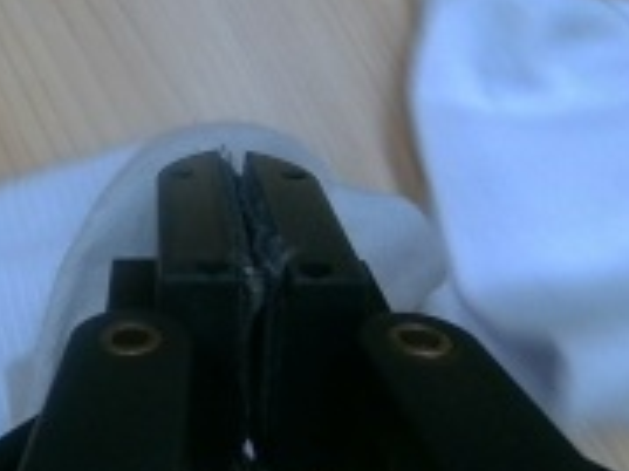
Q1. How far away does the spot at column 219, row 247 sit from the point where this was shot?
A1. Approximately 83 millimeters

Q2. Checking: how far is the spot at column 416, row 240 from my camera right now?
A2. Approximately 210 millimeters

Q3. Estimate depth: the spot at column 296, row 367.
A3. Approximately 81 millimeters

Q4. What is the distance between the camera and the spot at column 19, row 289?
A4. Approximately 178 millimeters

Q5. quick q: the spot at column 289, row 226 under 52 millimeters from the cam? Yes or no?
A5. No

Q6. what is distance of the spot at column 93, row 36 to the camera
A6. Approximately 201 millimeters

